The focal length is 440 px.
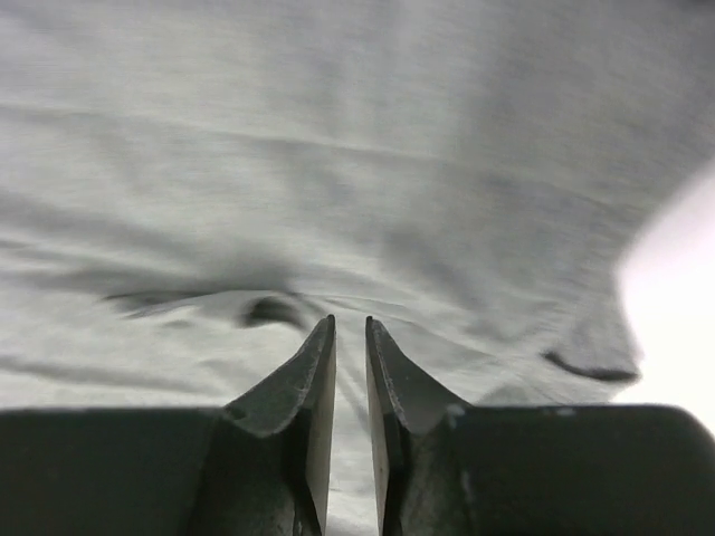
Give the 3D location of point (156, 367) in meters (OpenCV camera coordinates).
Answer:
(-0.121, 0.060, 0.265)

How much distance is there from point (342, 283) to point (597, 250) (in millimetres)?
107

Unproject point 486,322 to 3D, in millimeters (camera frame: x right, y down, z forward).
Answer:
(59, 24, 197)

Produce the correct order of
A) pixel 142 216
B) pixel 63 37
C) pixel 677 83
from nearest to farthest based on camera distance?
pixel 677 83, pixel 63 37, pixel 142 216

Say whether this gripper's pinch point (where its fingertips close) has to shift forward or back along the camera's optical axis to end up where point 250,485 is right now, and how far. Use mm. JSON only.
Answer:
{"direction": "back", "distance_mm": 103}

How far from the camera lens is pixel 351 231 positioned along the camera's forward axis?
0.188 m

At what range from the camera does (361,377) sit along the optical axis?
0.232 meters

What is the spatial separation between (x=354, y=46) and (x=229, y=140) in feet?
0.208

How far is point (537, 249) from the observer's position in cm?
17.5

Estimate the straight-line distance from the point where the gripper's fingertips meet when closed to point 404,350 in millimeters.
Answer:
74

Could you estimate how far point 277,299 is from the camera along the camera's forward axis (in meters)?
0.216

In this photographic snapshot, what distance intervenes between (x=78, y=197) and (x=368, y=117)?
0.149 metres

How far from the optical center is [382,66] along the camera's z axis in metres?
0.152

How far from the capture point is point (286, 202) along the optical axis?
0.616ft

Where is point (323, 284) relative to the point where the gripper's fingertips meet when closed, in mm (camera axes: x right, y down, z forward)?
(-13, -14, 57)

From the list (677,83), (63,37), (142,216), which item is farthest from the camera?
(142,216)

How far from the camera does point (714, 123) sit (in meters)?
0.140

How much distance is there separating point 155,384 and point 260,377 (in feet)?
0.251

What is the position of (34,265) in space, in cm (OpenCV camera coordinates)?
(-17.9, -0.2, 24.1)

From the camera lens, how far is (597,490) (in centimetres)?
3.0

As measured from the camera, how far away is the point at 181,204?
0.655 ft

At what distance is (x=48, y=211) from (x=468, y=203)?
20.5cm

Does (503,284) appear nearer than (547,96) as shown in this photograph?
No

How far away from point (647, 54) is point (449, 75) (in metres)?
0.060

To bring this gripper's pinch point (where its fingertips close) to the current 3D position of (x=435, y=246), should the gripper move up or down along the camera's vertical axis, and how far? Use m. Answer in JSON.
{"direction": "up", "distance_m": 0.030}

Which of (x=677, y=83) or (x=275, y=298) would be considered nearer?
(x=677, y=83)

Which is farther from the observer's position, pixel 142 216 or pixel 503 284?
pixel 142 216
